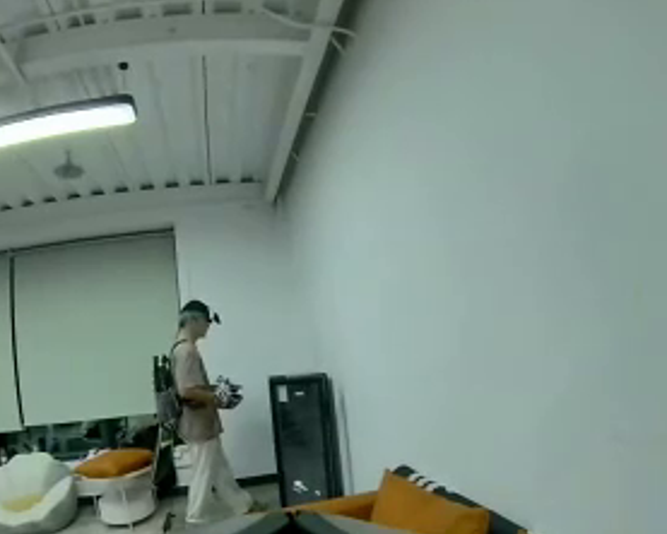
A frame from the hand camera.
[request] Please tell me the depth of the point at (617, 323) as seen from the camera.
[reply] 0.62 m
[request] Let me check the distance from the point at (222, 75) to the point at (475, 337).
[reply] 2.18 m
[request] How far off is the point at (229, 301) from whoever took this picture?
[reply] 3.37 m
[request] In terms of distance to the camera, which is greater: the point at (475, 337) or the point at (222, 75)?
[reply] The point at (222, 75)
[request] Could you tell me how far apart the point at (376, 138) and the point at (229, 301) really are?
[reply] 2.28 m
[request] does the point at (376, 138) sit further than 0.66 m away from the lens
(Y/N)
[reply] Y
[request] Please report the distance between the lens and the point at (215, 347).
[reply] 3.21 m
